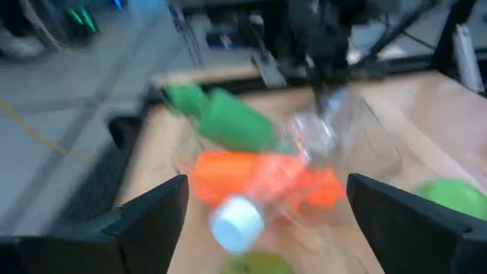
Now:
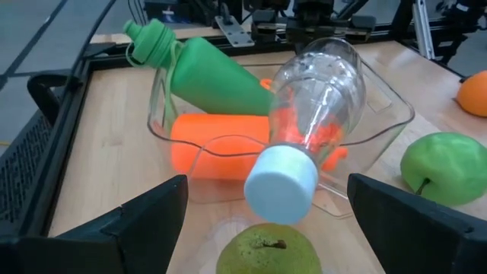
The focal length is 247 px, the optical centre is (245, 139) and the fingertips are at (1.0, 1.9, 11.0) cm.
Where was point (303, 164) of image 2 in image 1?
[249, 217]
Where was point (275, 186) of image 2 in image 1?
[227, 229]
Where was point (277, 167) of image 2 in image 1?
[228, 218]
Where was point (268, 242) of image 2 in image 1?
[242, 266]
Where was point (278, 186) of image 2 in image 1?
[229, 230]
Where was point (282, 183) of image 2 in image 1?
[231, 229]
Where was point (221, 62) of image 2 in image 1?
[239, 114]
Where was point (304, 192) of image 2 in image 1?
[244, 237]
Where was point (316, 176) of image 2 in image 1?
[261, 225]
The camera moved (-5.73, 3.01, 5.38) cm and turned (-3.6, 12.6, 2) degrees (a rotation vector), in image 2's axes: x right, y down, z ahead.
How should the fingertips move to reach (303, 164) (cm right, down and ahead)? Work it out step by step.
Match in image 1: (249, 217)
Lens distortion: small
With the camera's turn undone = (249, 217) rotated by (3.6, -12.6, -2) degrees = (197, 202)
Disparity in x = 197 - 303 = -106 px
Pixels from centre = 197 - 245 = -48 px
Depth = (focal length × move right - pixels from centre × move ahead) / disparity = (247 × (-5.73) - (-48) × 5.38) / (-106) = (-1415.31 - (-258.24)) / (-106) = -1157.07 / (-106) = 10.9 cm
Right of the camera = (x - centre x) × depth / focal length = (303 - 245) × 10.9 / 247 = 2.6 cm
Down from the camera = (y - centre y) × depth / focal length = (164 - 139) × 10.9 / 247 = 1.1 cm
Offset = (right, down, depth) - fingertips = (2.6, 1.1, 10.9) - (1.0, 1.9, 11.0) = (1.6, -0.8, -0.1) cm
Between the fingers? yes
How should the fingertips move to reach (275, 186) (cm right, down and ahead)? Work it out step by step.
Match in image 1: (227, 229)
Lens distortion: small
With the camera's turn undone = (227, 229) rotated by (3.6, -12.6, -2) degrees = (175, 216)
Disparity in x = 175 - 275 = -100 px
Pixels from centre = 175 - 245 = -70 px
Depth = (focal length × move right - pixels from centre × move ahead) / disparity = (247 × (-5.73) - (-70) × 5.38) / (-100) = (-1415.31 - (-376.6)) / (-100) = -1038.71 / (-100) = 10.4 cm
Right of the camera = (x - centre x) × depth / focal length = (275 - 245) × 10.4 / 247 = 1.3 cm
Down from the camera = (y - centre y) × depth / focal length = (186 - 139) × 10.4 / 247 = 2.0 cm
Offset = (right, down, depth) - fingertips = (1.3, 2.0, 10.4) - (1.0, 1.9, 11.0) = (0.3, 0.1, -0.6) cm
Between the fingers? yes
